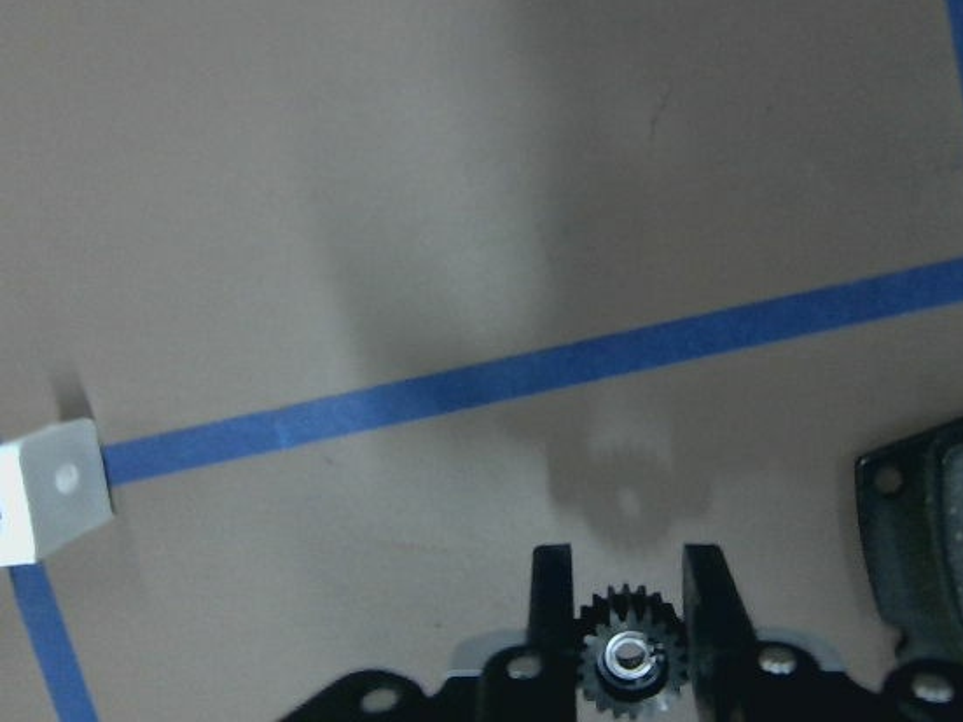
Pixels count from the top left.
How far must the end effector travel sideways and vertically to aim directly at the gear at pixel 635,659?
Right 0.1 cm, down 0.7 cm
is the blue tape at pixel 37,600 left of the jaws
Reply YES or NO.
YES
What is the forward (approach-axis) distance from the jaw tips to the blue tape at pixel 37,600?
Around 3.3 cm
vertical gripper-frame offset to the blue tape at pixel 37,600?
Down 1.8 cm
